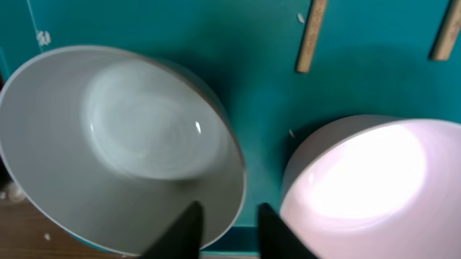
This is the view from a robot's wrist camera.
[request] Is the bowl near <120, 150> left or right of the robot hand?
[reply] Left.
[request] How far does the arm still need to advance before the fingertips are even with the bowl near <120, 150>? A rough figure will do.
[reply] 7 cm.
